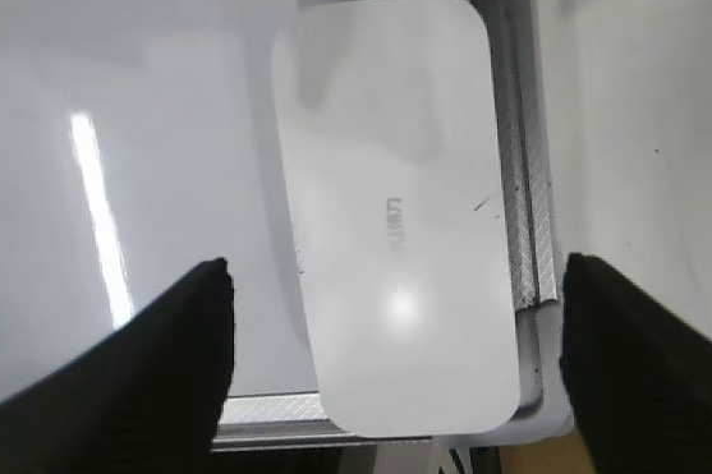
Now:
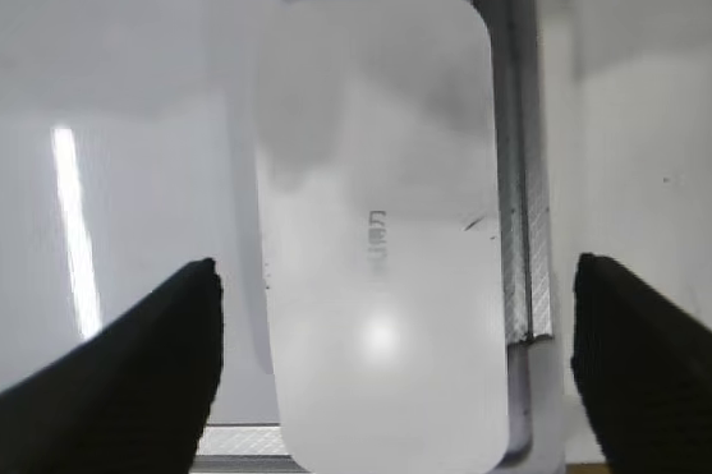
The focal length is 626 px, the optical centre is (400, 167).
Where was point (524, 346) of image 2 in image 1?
[532, 311]
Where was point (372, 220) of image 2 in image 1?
[390, 207]
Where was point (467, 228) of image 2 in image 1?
[476, 208]
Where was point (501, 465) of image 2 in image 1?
[516, 418]
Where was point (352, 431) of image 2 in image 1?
[381, 393]
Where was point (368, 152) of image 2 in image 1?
[382, 146]
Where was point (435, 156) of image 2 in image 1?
[443, 146]
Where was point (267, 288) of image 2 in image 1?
[301, 272]
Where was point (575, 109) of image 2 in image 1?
[572, 90]
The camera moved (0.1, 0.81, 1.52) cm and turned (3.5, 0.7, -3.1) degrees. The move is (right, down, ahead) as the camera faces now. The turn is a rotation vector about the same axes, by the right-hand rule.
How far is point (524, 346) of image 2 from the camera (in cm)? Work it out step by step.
Same point in image 1: (532, 311)
Lens distortion: small
Corrected for the turn = (532, 311) rotated by (-3.5, -0.7, 3.1) degrees = (517, 358)
Disparity in y = 358 − 346 = 12 px
Pixels from centre = 358 − 167 = 191 px
Depth = (focal length × move down − pixels from centre × move ahead) ÷ disparity = (626 × 0.81 − 191 × 1.52) ÷ 12 = (507.06 − 290.32) ÷ 12 = 216.74 ÷ 12 = 18.1 cm
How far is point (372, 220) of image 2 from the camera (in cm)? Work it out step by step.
Same point in image 1: (390, 207)
Lens distortion: small
Corrected for the turn = (390, 207) rotated by (-3.5, -0.7, 3.1) degrees = (379, 245)
Disparity in y = 245 − 220 = 25 px
Pixels from centre = 245 − 167 = 78 px
Depth = (focal length × move down − pixels from centre × move ahead) ÷ disparity = (626 × 0.81 − 78 × 1.52) ÷ 25 = (507.06 − 118.56) ÷ 25 = 388.5 ÷ 25 = 15.5 cm
